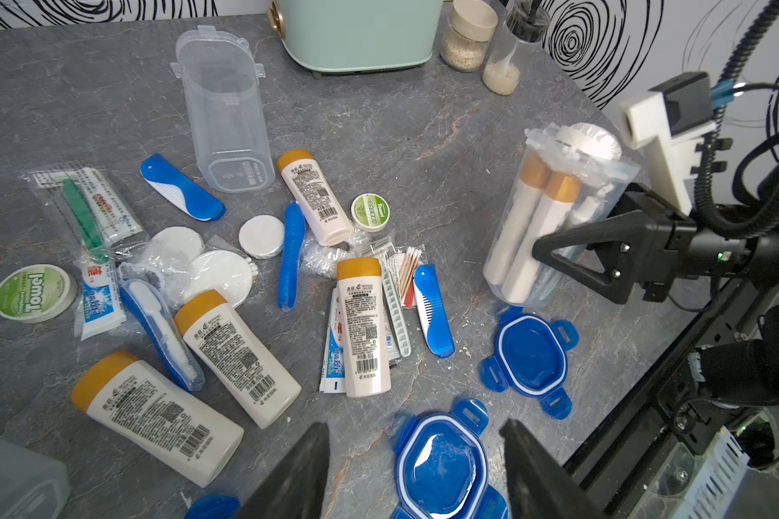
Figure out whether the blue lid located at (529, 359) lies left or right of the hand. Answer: That's right.
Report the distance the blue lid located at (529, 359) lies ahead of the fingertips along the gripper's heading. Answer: About 18.5 cm, forward only.
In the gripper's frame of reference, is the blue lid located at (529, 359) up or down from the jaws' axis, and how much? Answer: You'd move 14.7 cm down.
